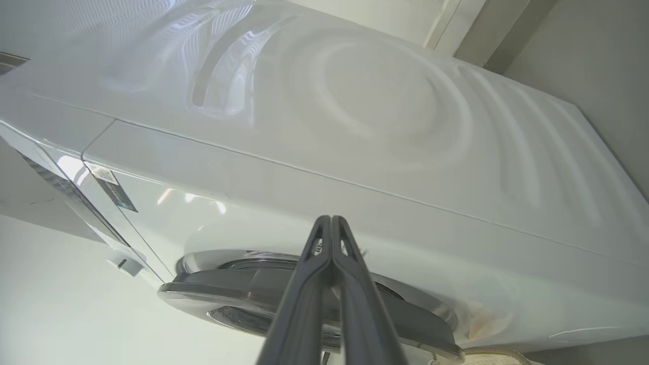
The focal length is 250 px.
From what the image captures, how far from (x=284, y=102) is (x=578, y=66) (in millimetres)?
666

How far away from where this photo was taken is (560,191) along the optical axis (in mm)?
296

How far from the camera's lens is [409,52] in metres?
0.43

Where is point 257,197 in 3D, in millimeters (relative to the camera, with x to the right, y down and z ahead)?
(-54, 12, 205)

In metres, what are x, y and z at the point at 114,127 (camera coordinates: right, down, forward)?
(-0.178, -0.047, 0.208)

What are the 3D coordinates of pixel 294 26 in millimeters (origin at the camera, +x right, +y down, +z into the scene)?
(-45, -240, 381)

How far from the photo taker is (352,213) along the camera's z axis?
0.21m

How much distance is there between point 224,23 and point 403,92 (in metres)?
0.27

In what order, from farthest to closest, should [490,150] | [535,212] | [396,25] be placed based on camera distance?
[396,25] > [490,150] > [535,212]

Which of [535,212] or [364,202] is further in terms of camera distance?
[535,212]

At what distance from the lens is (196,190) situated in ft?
0.64

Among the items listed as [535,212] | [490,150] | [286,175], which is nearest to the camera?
[286,175]

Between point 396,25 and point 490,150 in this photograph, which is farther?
point 396,25

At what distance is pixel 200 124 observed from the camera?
0.23 metres

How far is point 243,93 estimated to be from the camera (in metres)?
0.27

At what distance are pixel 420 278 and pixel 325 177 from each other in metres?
0.13

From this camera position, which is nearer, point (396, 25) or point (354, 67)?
point (354, 67)

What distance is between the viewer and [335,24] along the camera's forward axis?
412 millimetres

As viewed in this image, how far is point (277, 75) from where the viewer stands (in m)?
0.30

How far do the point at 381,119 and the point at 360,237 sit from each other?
0.16 metres

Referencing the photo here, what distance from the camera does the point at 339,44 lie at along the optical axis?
1.269 feet

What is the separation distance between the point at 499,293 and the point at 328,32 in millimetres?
418

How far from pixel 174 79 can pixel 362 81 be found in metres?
0.23
